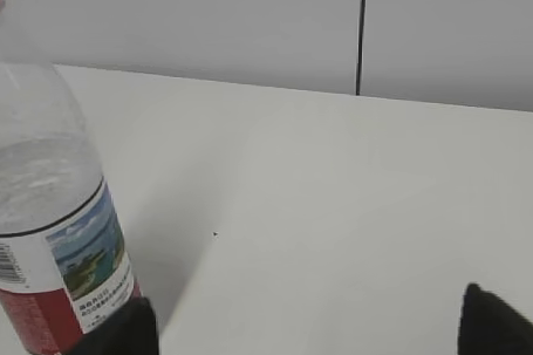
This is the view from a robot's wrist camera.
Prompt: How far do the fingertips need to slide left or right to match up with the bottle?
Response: left: 11.6 centimeters

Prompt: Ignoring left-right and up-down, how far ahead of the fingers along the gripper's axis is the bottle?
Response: 12.7 centimeters

